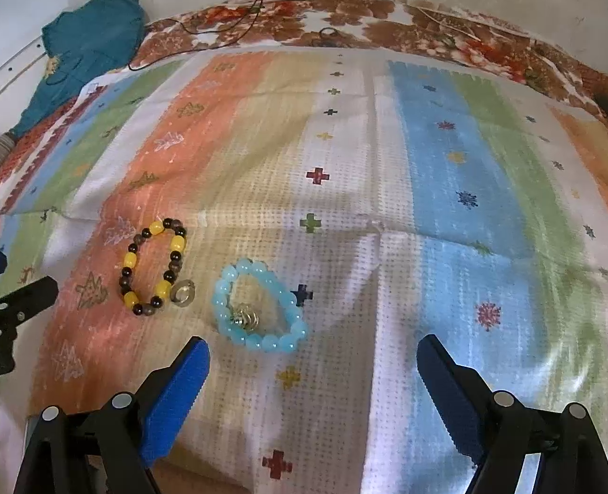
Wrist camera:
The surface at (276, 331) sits 18.5 centimeters from the camera.
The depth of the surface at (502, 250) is 20.6 centimeters.
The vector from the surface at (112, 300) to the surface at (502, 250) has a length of 33.6 centimeters.
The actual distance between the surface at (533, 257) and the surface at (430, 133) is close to 17.7 centimeters.
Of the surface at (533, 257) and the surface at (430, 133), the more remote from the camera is the surface at (430, 133).
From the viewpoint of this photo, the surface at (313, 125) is 30.1 centimeters away.
